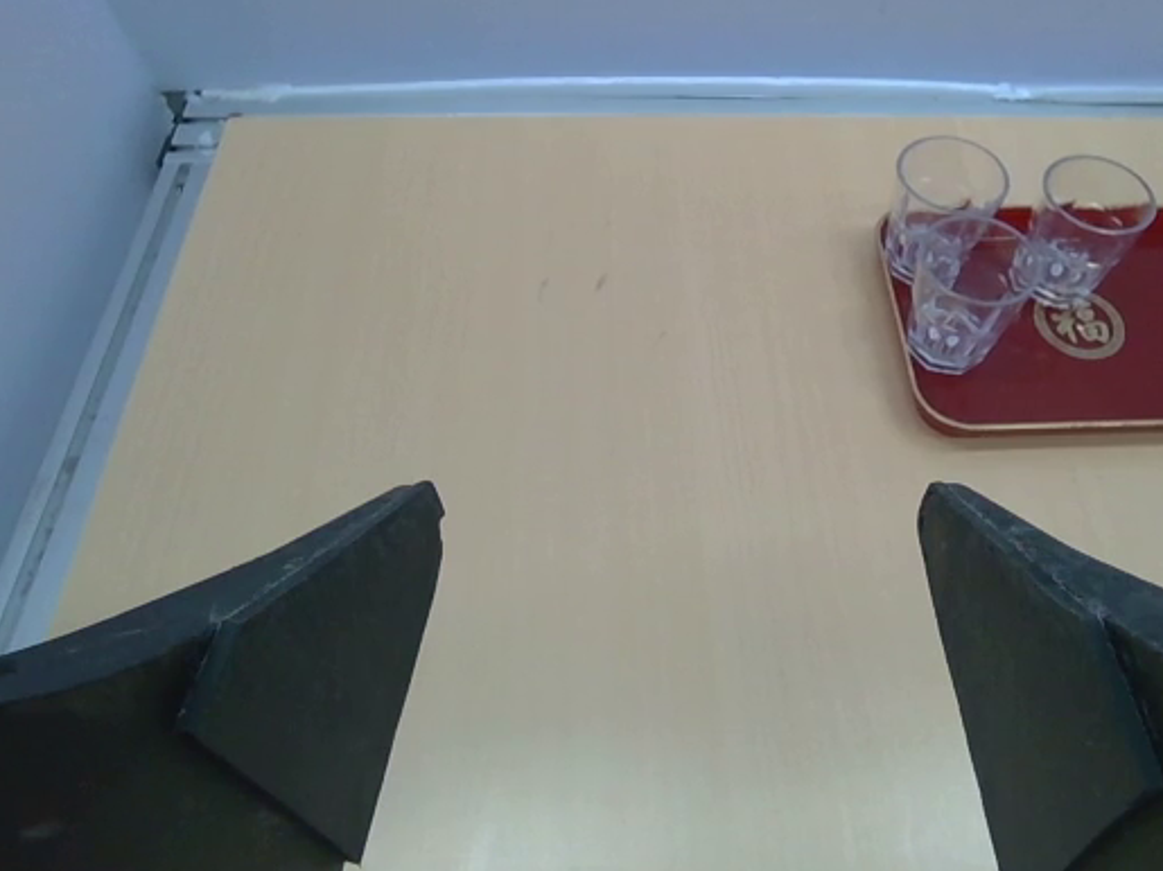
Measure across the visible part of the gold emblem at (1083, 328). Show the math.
Actual size: about 5.4 cm
Edges: (1037, 328), (1123, 328)
Size in pixels = 1123 - 1037 = 86 px
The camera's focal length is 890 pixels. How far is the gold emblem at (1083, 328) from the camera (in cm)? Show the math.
Depth = focal length * actual size / size in pixels = 890 * 5.4 / 86 = 55.9 cm
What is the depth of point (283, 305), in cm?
50.5
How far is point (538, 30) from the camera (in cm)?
61.0
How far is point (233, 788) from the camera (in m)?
0.087
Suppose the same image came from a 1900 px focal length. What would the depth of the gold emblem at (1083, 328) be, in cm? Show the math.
Depth = focal length * actual size / size in pixels = 1900 * 5.4 / 86 = 119.3 cm
